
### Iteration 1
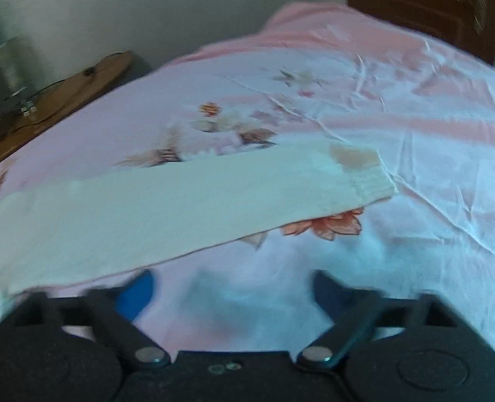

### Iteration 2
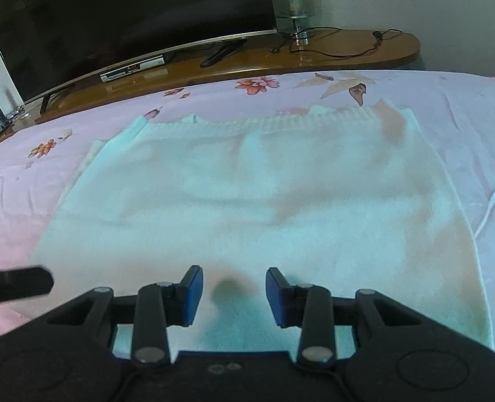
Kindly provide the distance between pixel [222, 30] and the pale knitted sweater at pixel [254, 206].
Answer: roughly 79.1 centimeters
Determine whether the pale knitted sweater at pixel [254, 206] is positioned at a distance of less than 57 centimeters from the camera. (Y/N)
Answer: Y
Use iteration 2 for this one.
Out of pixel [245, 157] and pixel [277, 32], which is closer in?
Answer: pixel [245, 157]
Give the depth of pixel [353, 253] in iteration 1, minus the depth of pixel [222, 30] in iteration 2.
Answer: -59.5 centimeters
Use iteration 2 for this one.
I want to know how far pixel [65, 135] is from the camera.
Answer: roughly 45.2 centimeters
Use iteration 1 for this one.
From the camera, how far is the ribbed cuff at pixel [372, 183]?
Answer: roughly 24.6 centimeters
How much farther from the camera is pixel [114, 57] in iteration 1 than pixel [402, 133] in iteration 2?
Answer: 66.2 centimeters
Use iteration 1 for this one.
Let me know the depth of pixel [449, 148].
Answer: roughly 26.3 centimeters
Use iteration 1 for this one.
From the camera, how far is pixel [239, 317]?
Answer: roughly 18.3 centimeters
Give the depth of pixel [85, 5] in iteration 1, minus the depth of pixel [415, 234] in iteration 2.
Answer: 57.9 centimeters
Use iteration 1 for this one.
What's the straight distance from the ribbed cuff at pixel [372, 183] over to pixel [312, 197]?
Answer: roughly 6.0 centimeters
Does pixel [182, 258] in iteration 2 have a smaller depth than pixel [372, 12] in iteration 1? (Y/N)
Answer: Y
